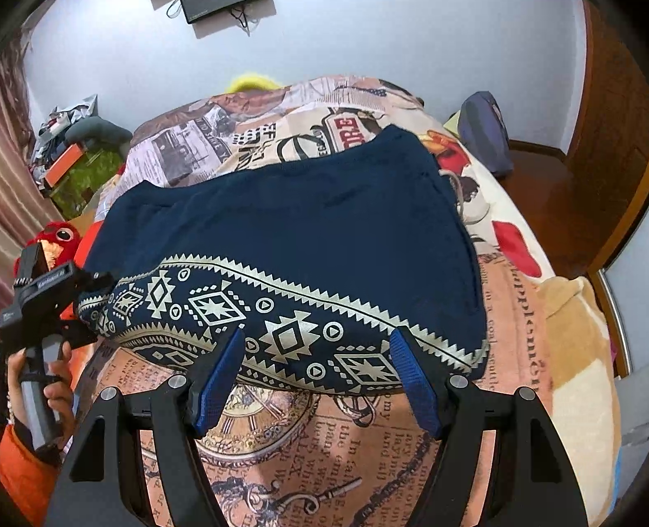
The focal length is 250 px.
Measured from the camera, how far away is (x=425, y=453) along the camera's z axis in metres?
0.130

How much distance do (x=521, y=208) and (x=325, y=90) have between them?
40.18 inches

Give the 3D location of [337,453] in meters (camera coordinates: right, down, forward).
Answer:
(0.010, 0.122, 0.130)

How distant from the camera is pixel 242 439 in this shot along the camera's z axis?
13.5 centimetres

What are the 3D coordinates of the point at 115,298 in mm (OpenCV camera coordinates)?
(-198, 32, 179)

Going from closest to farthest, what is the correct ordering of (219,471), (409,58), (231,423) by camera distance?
(219,471) < (231,423) < (409,58)

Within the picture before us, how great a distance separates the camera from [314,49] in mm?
882

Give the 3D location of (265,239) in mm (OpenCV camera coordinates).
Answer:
(-44, -18, 187)

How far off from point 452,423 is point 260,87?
1.390 metres

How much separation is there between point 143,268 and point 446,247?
254 mm

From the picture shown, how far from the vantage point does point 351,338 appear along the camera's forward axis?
145 mm

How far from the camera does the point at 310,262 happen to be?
17.2cm

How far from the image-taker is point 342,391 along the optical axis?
0.153m

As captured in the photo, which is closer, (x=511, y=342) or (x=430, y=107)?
(x=511, y=342)

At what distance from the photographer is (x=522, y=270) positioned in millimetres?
236

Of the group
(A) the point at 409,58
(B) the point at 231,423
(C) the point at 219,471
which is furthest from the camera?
(A) the point at 409,58

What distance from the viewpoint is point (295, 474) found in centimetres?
11.7

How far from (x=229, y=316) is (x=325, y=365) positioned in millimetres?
69

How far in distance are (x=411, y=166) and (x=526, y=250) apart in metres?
0.214

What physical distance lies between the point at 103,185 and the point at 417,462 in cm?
132.4

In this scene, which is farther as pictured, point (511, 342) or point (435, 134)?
point (435, 134)

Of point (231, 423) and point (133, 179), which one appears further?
point (133, 179)

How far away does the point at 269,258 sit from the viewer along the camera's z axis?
17.7 centimetres
